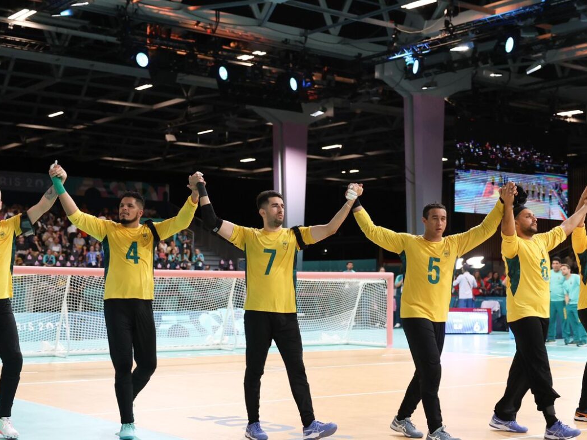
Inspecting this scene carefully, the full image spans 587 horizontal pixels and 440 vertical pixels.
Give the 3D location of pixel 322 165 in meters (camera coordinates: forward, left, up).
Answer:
(42.23, -1.49, 2.88)

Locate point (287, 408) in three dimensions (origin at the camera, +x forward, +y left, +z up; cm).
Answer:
(832, 6, -195)

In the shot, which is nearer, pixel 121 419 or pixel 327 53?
pixel 121 419

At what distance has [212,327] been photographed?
15.8 m

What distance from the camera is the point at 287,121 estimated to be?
83.7 ft

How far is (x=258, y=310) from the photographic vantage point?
637 centimetres

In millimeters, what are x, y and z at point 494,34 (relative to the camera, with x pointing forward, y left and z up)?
(17605, -4399, 4065)

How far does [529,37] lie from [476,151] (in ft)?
18.6

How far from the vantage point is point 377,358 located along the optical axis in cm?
1440

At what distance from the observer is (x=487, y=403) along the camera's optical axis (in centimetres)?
883

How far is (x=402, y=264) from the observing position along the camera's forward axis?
6.78 meters

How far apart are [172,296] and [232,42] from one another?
7.48m

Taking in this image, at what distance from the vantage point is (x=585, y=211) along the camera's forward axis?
283 inches

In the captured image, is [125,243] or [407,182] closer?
[125,243]

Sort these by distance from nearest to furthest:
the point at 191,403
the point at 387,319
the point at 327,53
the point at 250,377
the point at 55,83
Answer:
1. the point at 250,377
2. the point at 191,403
3. the point at 387,319
4. the point at 327,53
5. the point at 55,83

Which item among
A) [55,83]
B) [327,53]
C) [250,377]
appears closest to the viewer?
[250,377]

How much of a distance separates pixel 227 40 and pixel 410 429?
50.0 feet

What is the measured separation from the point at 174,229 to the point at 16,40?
13.7 metres

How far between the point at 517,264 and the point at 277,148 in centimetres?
1924

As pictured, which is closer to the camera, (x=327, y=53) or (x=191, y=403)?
(x=191, y=403)

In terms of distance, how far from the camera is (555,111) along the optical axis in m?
25.5

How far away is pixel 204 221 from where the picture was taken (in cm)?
632

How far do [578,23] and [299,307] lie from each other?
9.13 metres
